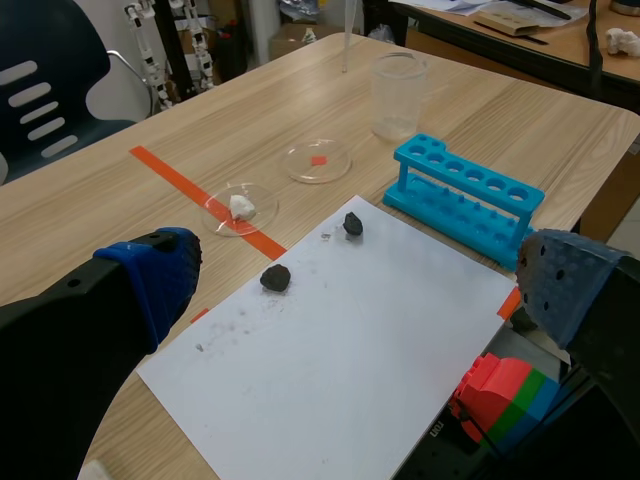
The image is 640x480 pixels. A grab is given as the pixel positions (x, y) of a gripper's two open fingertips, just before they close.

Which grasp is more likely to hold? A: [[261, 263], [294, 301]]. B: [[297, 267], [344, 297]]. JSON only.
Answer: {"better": "A", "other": "misses"}

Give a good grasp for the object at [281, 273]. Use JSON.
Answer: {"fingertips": [[255, 267], [301, 294]]}

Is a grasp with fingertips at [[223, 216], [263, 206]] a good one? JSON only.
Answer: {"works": true}

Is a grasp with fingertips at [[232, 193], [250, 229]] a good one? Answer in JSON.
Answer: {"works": true}

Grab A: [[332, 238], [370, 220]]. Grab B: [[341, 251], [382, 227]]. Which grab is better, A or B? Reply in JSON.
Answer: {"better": "A", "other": "misses"}

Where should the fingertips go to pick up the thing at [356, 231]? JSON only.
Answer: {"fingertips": [[338, 237], [364, 221]]}

